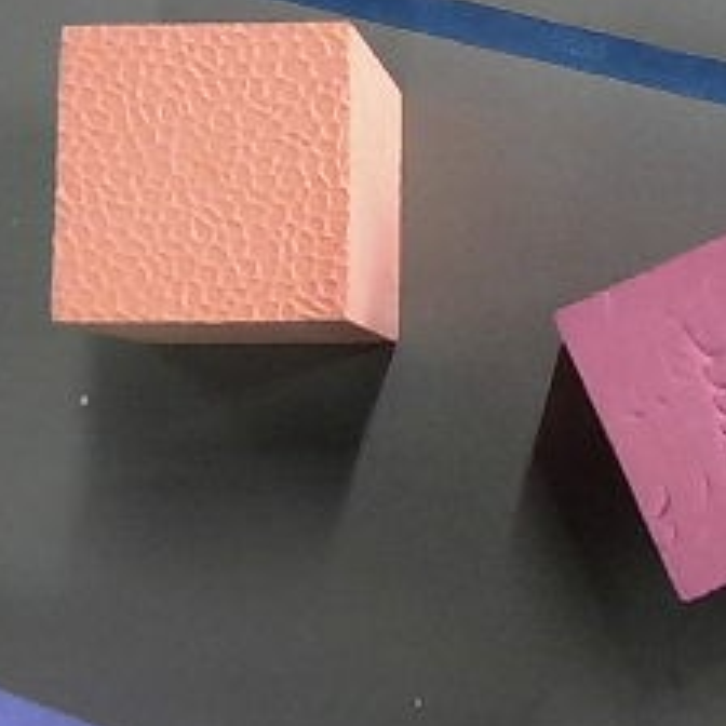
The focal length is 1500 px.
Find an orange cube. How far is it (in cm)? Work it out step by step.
Position in the image: (225, 150)
Opposite edges: (55, 177), (395, 184)
Size in the image = √((395 − 55)² + (184 − 177)²) = 340 px
Real size ≈ 7.2 cm
Depth = focal length × real size / size in the image = 1500 × 7.2 / 340 = 31.8 cm
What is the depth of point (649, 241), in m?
0.350
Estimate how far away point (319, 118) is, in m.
0.296
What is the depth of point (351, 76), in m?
0.298
